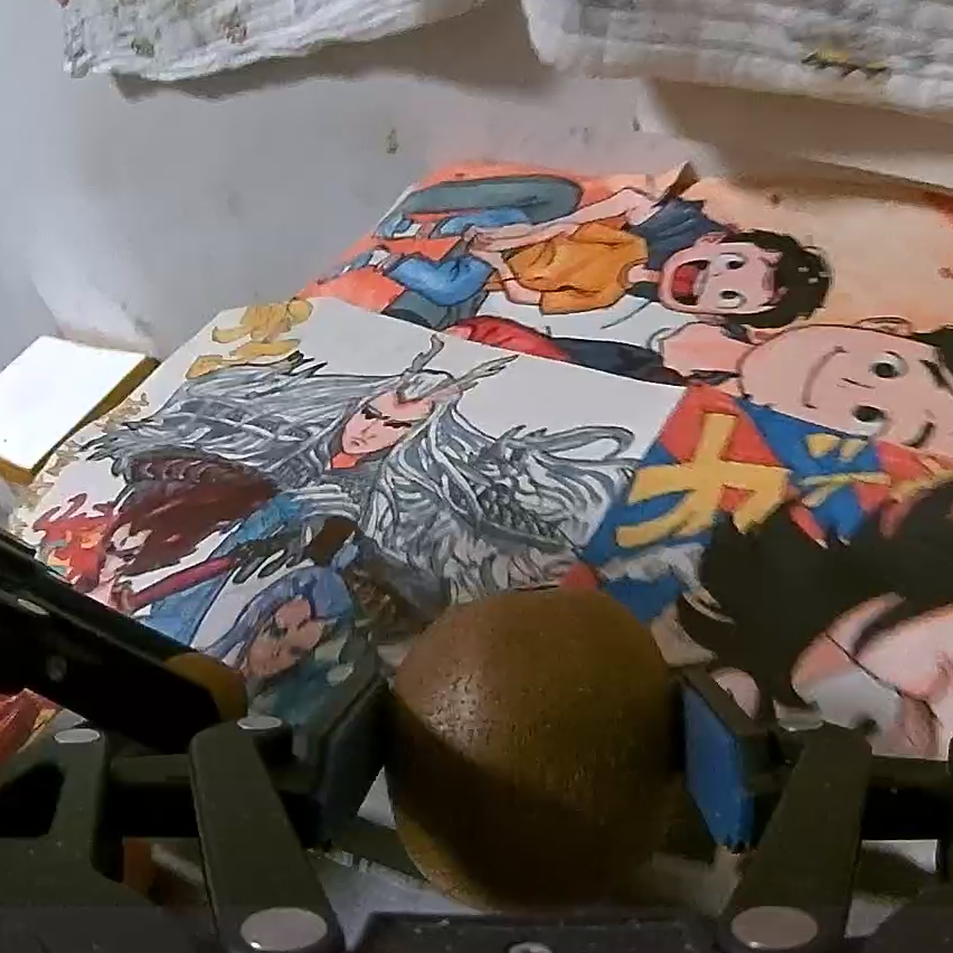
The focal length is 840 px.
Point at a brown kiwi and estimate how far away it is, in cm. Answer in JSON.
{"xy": [530, 763], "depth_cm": 12.9}
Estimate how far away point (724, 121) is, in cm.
36.2
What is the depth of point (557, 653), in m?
0.14
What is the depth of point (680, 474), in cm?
27.7
